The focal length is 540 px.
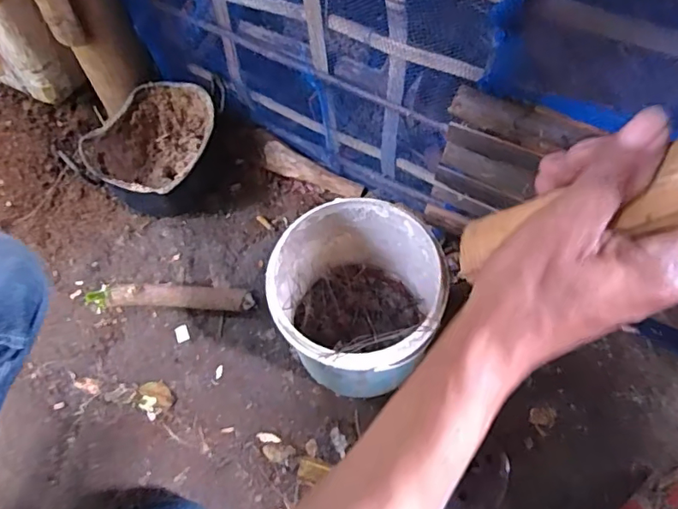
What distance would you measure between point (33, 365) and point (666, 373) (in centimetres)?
81.0

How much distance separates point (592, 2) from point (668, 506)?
0.450 meters

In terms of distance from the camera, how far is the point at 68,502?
0.640 metres

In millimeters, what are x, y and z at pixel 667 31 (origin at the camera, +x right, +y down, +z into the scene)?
(243, -166, 390)

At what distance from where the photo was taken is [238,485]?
64.6 centimetres

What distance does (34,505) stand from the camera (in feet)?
2.102

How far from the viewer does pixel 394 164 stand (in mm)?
727

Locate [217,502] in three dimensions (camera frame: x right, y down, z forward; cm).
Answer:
(-14.0, 28.4, 63.5)

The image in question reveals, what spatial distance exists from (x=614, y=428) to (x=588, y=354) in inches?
3.64

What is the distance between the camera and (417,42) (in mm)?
527

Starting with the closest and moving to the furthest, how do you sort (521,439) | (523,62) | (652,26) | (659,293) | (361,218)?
1. (659,293)
2. (652,26)
3. (523,62)
4. (361,218)
5. (521,439)

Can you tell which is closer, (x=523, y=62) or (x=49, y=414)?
(x=523, y=62)

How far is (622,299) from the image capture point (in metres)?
0.213

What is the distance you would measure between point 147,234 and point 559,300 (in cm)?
68.8

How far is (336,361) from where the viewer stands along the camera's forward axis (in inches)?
20.42

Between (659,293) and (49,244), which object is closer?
(659,293)

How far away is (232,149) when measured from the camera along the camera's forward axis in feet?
2.764

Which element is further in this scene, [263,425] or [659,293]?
[263,425]

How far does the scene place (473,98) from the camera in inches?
20.91

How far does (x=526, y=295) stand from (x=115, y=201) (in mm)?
738

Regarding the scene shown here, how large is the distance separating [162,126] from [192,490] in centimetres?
51.6

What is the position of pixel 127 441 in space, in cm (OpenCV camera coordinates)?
(-25.9, 22.7, 66.9)

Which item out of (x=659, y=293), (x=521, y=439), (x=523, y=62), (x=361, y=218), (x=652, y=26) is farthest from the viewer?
(x=521, y=439)
